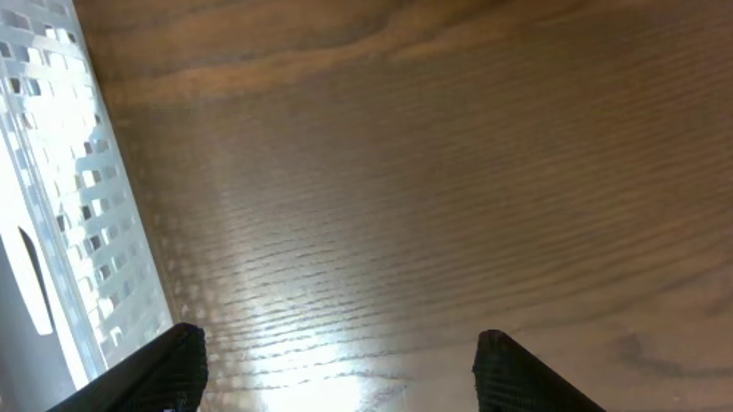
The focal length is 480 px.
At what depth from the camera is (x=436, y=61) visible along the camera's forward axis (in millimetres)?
248

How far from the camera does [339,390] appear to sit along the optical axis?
0.28m

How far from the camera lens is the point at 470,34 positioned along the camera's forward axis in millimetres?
246

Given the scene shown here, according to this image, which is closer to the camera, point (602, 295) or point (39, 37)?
point (39, 37)

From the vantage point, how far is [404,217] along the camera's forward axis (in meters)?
0.26

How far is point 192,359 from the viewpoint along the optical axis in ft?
0.29

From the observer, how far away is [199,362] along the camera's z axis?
94mm

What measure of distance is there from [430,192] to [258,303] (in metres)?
0.12

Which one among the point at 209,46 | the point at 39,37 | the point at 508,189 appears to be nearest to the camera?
the point at 39,37

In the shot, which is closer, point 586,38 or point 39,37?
point 39,37

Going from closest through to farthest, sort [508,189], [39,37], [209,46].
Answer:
1. [39,37]
2. [209,46]
3. [508,189]

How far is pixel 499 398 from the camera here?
0.09 metres

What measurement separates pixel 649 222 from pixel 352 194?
165mm

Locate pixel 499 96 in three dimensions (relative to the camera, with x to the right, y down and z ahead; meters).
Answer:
(0.070, -0.058, 0.253)

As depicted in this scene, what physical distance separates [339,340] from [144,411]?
21.4cm

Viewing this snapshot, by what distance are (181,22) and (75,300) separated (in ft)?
0.48

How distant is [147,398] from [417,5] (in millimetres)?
224

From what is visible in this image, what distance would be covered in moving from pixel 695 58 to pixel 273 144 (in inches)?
8.89

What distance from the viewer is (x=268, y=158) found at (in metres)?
0.25

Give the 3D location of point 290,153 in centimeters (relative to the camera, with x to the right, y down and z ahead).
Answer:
(-4.1, -2.8, 25.3)

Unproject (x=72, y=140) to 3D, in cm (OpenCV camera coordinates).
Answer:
(-12.8, -2.8, 19.8)

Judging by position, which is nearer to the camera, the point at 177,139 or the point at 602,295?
the point at 177,139

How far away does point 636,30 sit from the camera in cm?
25.1
